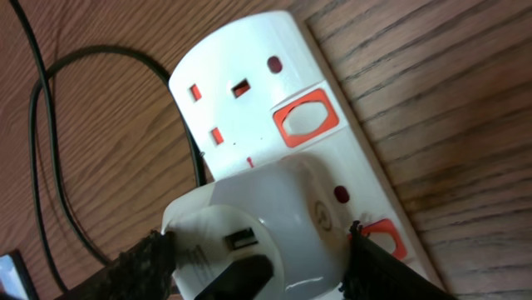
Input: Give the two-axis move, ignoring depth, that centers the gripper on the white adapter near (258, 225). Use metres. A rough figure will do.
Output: left 0.00 and up 0.02
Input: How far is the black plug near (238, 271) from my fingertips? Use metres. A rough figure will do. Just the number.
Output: 0.02
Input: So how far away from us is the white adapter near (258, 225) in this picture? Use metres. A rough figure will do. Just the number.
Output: 0.08
